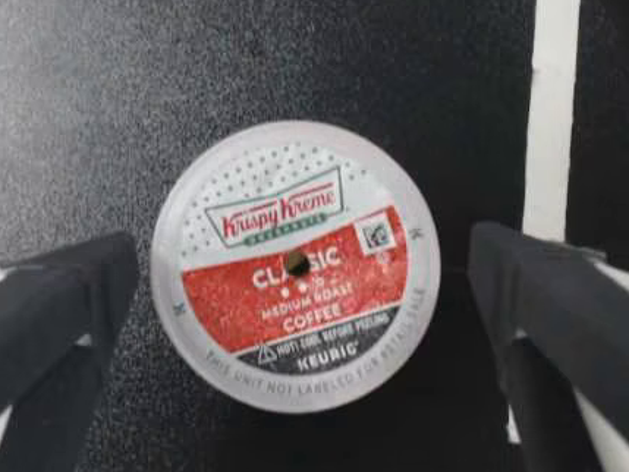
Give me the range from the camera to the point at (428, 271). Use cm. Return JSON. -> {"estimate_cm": 15.8}
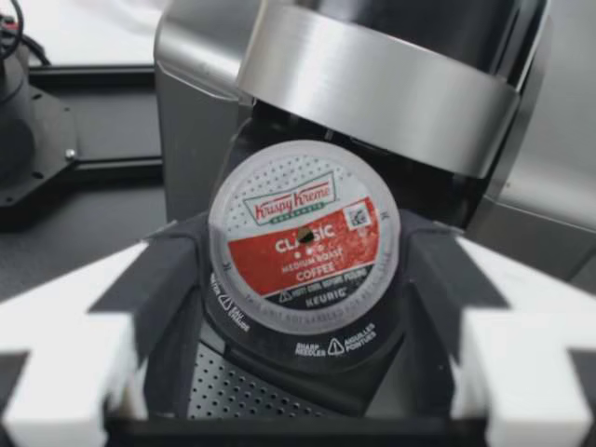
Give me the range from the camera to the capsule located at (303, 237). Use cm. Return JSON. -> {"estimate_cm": 11.7}
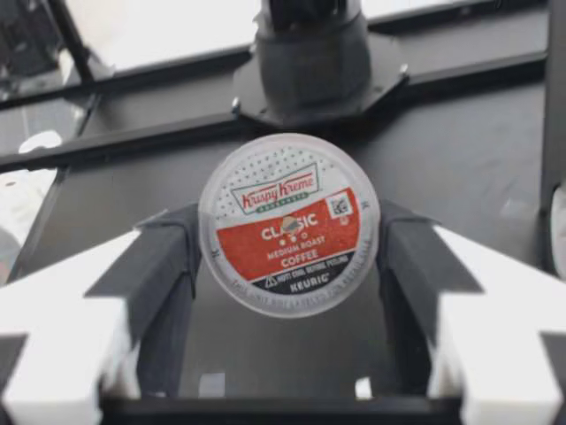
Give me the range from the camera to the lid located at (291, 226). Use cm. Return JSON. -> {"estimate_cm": 11.6}
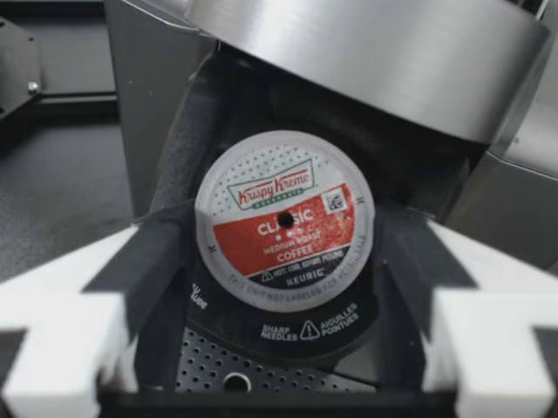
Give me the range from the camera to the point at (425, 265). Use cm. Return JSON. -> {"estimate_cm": 7.9}
